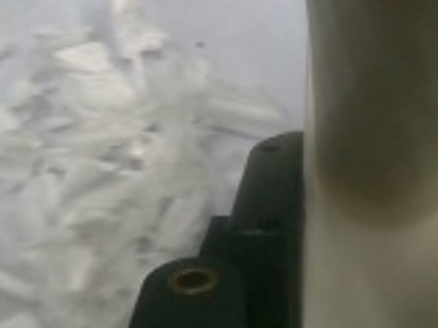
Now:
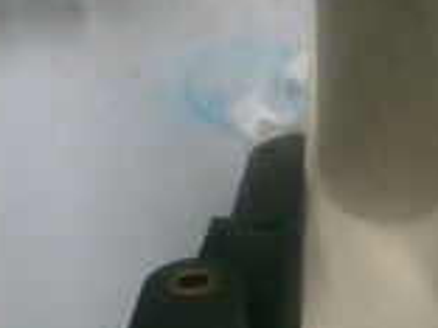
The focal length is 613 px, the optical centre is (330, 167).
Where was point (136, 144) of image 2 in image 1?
out of view
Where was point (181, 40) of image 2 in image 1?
out of view
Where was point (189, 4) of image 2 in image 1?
out of view
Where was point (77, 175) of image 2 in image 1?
out of view
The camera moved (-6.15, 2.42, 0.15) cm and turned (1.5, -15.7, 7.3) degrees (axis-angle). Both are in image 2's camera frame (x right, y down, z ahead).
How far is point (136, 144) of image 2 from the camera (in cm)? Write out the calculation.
Same point in image 1: out of view, so can't triangulate
Estimated depth: about 20.5 cm
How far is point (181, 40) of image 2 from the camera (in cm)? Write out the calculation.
Same point in image 1: out of view, so can't triangulate
Estimated depth: about 23.5 cm
